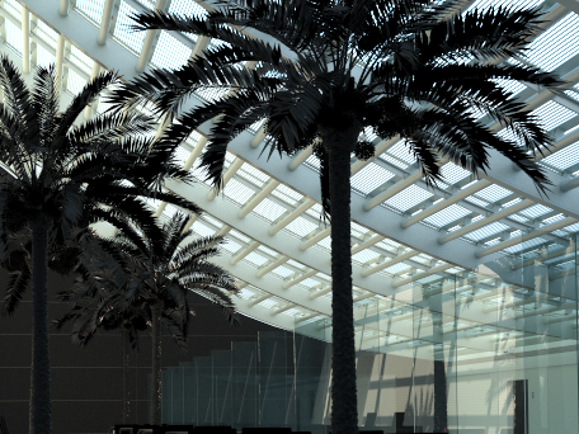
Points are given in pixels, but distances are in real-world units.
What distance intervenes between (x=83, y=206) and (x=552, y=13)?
776 cm

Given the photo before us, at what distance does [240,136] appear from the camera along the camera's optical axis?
24.8 metres

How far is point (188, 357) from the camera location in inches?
1670

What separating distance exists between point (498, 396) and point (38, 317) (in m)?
8.74

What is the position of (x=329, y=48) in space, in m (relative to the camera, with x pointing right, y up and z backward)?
(0.50, 2.01, -13.87)

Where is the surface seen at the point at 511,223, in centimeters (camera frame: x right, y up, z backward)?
(454, -15, -2272)

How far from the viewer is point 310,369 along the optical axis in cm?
1759

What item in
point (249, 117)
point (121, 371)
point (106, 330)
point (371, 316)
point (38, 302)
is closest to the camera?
point (249, 117)

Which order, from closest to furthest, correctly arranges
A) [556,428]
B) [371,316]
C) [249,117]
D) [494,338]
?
1. [556,428]
2. [494,338]
3. [249,117]
4. [371,316]

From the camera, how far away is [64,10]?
78.9 feet

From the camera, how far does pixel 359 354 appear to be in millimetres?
14884

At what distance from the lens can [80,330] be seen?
1486 inches

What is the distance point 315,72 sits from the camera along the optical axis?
1174 cm

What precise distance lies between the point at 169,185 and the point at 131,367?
43.9 feet

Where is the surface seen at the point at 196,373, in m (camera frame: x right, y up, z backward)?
(-2.42, -4.06, -28.50)

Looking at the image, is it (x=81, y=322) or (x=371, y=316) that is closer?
(x=371, y=316)

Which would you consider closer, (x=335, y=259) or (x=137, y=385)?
(x=335, y=259)

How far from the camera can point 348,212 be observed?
41.8 feet

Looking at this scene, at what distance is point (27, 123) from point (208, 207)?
13.6 m

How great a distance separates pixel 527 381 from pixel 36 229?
10.3 m

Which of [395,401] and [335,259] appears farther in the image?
[395,401]

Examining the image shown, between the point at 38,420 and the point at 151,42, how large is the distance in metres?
8.67

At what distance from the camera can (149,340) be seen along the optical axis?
4218 centimetres
